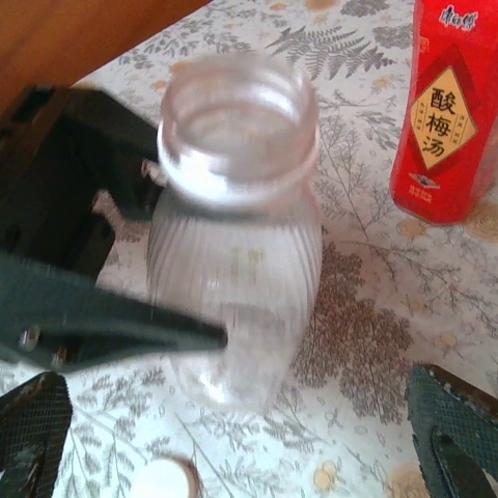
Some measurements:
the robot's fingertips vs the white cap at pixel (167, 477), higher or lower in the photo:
higher
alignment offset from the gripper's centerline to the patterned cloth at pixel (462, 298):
right by 158 mm / down by 82 mm
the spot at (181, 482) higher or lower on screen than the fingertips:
lower
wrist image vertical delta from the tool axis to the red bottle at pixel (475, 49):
up by 72 mm
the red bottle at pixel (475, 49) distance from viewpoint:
196 mm
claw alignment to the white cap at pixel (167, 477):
left by 42 mm / down by 171 mm
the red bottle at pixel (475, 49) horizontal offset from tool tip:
right by 118 mm
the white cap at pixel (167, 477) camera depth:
255 mm
